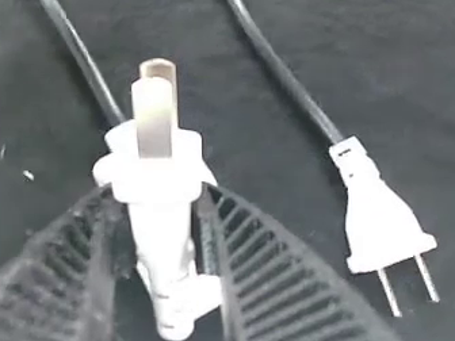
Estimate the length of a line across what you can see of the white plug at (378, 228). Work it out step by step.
Physical span ≈ 2.1 cm
Endpoints: (351, 249), (408, 206)
Apparent span = sqrt((408 - 351)^2 + (249 - 206)^2) = 71 px
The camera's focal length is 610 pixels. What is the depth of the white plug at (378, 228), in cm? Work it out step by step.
Depth = focal length * physical span / apparent span = 610 * 2.1 / 71 = 18.0 cm
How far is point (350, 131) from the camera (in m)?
0.197
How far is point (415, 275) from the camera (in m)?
0.186
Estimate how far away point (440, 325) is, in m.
0.183
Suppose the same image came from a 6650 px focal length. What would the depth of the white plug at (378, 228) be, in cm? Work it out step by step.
Depth = focal length * physical span / apparent span = 6650 * 2.1 / 71 = 196.7 cm
